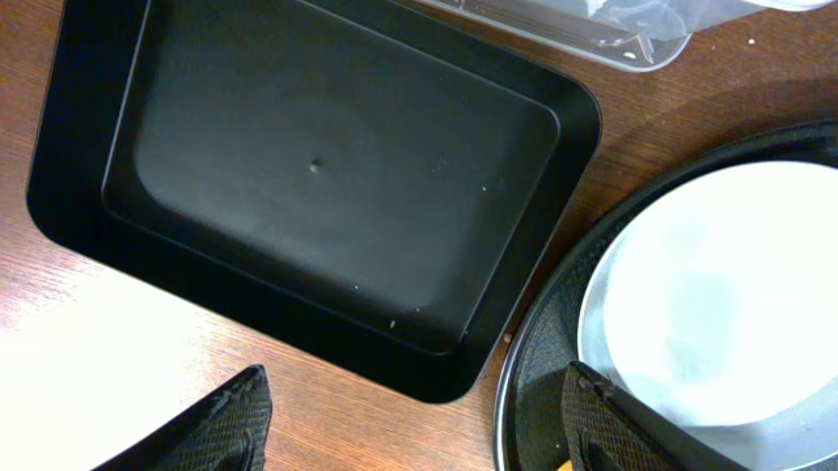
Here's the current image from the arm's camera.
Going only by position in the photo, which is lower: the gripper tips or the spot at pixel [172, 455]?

The spot at pixel [172, 455]

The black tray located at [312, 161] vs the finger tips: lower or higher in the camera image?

Higher

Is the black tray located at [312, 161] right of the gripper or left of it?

Left

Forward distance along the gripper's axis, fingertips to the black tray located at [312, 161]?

17.9 cm

